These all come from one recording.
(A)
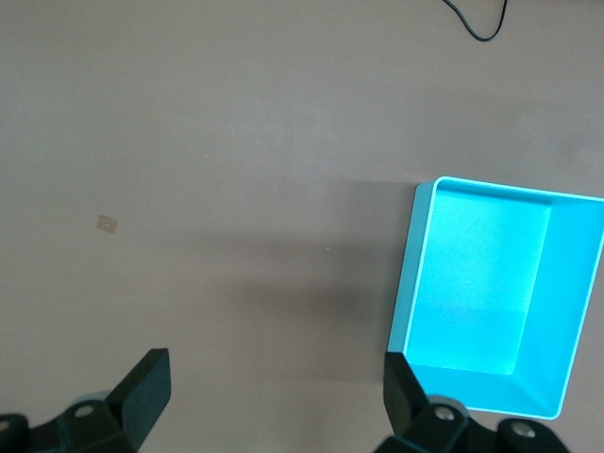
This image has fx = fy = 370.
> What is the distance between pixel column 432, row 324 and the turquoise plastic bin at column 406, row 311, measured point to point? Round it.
approximately 0.11 m
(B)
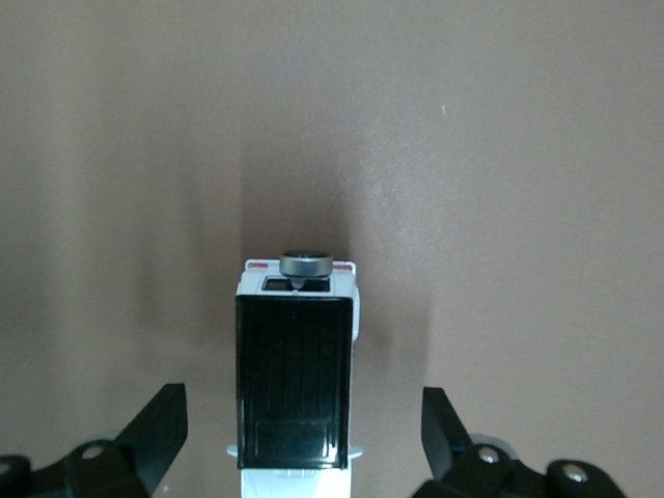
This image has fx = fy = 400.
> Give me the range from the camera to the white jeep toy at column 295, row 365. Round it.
approximately 0.14 m
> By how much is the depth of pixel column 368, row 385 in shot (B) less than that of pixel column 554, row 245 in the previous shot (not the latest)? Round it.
0.36 m
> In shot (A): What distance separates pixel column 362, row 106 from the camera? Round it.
approximately 0.56 m
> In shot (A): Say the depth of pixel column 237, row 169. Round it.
approximately 0.57 m
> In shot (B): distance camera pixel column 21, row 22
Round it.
approximately 0.17 m
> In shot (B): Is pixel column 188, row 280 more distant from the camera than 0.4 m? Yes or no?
no
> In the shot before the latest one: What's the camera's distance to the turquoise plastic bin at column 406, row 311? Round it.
approximately 0.52 m
